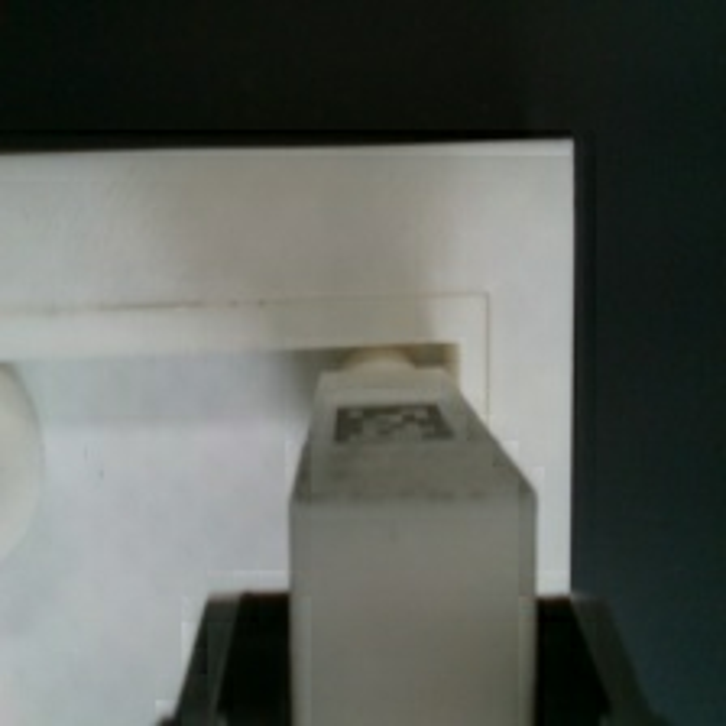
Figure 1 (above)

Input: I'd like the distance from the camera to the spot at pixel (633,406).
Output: 15.4 centimeters
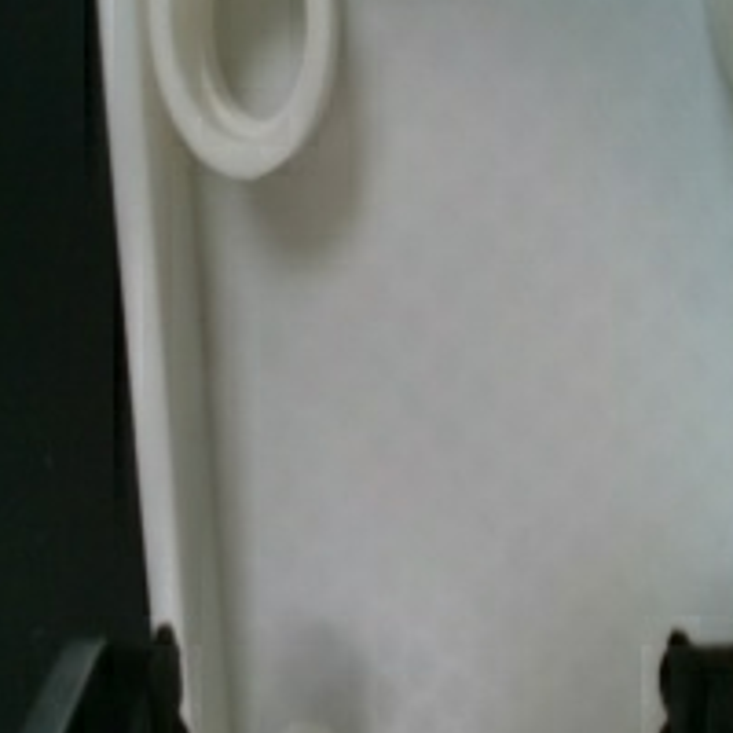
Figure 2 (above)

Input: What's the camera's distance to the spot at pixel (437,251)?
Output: 13.8 centimeters
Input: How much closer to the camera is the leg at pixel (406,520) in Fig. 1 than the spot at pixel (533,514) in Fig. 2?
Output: 8.5 centimeters
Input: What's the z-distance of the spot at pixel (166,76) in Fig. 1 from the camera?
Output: 14.3 centimeters
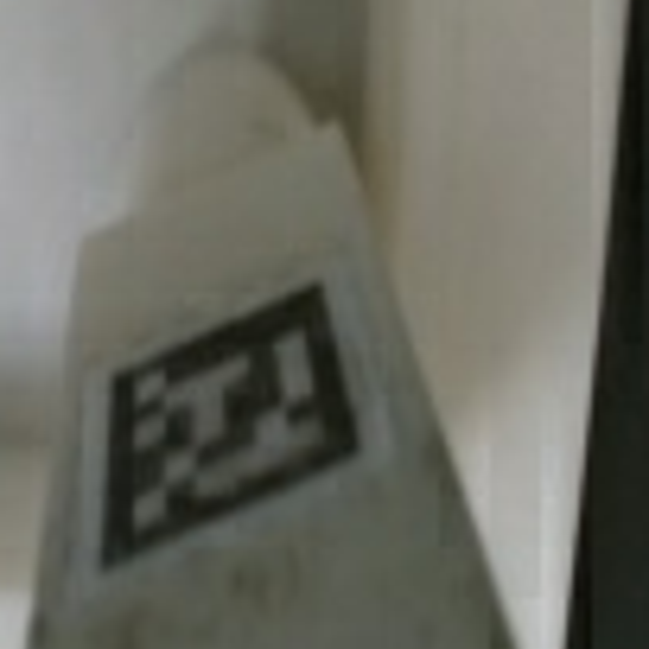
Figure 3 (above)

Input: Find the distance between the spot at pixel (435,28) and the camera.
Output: 11.9 centimeters
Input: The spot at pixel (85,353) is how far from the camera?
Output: 9.7 centimeters
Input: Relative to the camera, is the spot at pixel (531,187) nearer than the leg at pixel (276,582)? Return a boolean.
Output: false
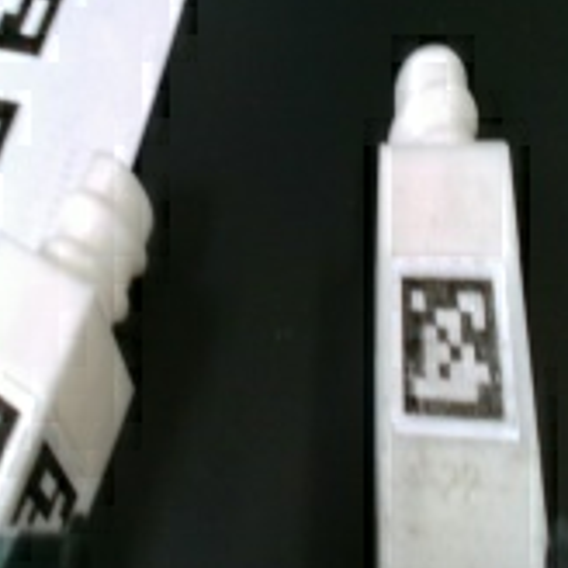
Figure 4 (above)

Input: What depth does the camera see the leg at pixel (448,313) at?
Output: 12.1 centimeters
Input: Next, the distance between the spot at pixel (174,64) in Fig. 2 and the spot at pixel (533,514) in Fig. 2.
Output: 10.3 centimeters
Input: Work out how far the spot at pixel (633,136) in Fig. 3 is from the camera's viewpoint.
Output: 15.6 centimeters
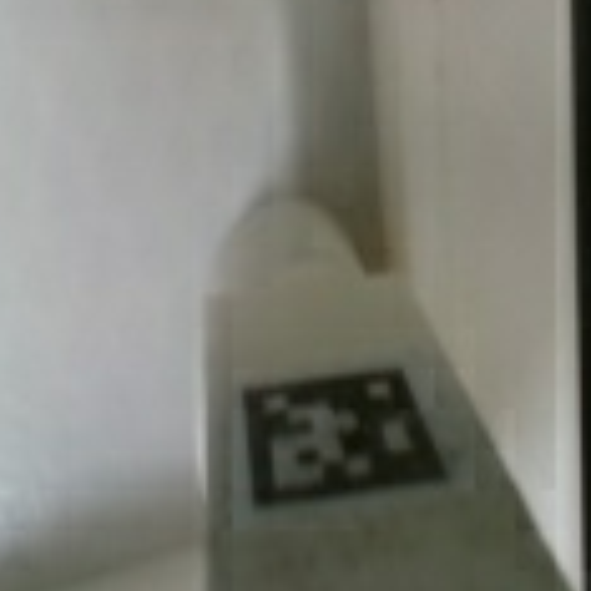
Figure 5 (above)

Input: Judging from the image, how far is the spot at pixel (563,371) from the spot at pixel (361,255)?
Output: 3.9 centimeters
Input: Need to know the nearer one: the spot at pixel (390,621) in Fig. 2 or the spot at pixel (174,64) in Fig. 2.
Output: the spot at pixel (174,64) in Fig. 2
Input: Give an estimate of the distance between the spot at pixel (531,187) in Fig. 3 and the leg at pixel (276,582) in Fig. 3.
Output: 6.5 centimeters
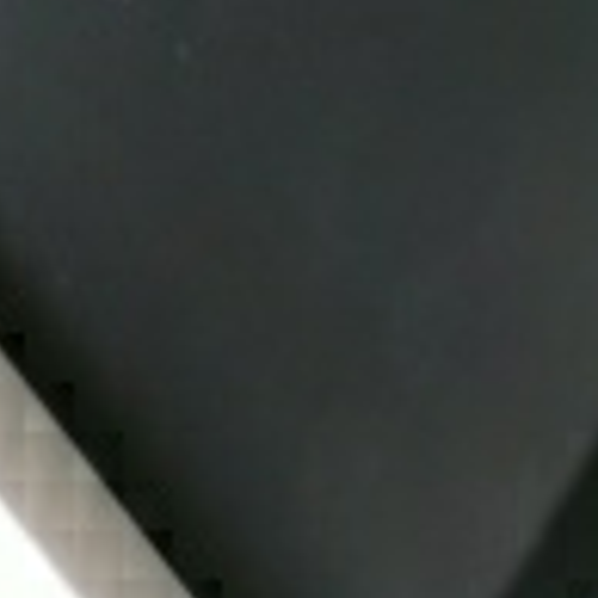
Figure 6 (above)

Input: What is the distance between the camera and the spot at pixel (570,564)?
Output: 21.8 centimeters
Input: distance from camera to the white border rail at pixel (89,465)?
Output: 20.8 centimeters
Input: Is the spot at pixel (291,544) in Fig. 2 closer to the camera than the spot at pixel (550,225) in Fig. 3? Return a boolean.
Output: false
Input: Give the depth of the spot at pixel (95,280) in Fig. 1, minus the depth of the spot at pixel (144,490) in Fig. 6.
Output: -9.2 centimeters
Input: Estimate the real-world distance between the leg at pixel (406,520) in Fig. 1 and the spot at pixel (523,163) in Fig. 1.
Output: 7.5 centimeters
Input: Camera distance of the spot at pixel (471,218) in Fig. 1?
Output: 12.0 centimeters
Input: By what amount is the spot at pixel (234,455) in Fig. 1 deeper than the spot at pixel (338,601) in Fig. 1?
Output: 8.8 centimeters
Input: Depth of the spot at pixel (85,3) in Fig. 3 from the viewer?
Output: 13.7 centimeters
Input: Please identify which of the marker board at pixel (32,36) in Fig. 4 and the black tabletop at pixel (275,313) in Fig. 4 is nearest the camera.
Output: the black tabletop
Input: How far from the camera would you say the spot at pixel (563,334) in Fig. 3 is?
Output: 12.9 centimeters
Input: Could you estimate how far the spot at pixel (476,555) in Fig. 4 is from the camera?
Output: 10.3 centimeters
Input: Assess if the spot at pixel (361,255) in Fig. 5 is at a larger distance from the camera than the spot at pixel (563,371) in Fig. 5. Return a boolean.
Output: true
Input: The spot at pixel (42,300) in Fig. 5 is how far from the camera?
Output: 14.5 centimeters
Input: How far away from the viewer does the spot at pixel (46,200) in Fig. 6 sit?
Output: 19.9 centimeters
